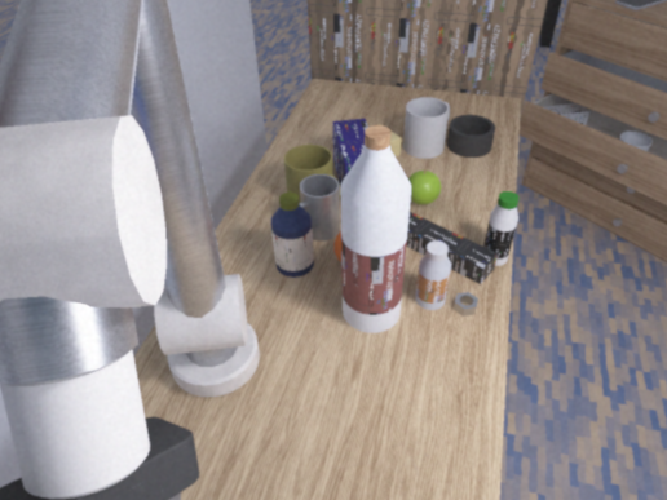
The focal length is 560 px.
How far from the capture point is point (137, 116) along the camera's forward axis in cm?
51.7

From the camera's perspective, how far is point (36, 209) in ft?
0.76

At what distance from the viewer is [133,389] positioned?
29.0 centimetres

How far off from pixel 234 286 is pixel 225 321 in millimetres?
45

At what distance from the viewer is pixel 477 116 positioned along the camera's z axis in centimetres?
119.1

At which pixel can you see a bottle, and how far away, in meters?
[374,235], 0.699 meters

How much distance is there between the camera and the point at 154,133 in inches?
20.78

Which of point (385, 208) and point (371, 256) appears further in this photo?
point (371, 256)

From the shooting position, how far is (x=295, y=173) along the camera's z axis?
991mm

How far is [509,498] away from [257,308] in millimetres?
794

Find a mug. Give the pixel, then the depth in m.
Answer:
(322, 206), 0.930 m

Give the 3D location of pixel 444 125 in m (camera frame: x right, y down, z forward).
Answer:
(0.222, -0.249, 1.131)

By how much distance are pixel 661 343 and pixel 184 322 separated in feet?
4.65

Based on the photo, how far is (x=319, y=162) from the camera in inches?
41.81

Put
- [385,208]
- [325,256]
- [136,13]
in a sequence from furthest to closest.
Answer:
[325,256] → [385,208] → [136,13]

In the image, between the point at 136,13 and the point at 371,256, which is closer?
the point at 136,13

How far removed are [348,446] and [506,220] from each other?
418 mm

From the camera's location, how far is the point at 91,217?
9.14 inches

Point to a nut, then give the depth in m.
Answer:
[465,308], 0.837 m

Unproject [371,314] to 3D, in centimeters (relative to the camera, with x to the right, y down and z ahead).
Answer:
(5.4, 9.3, 80.0)
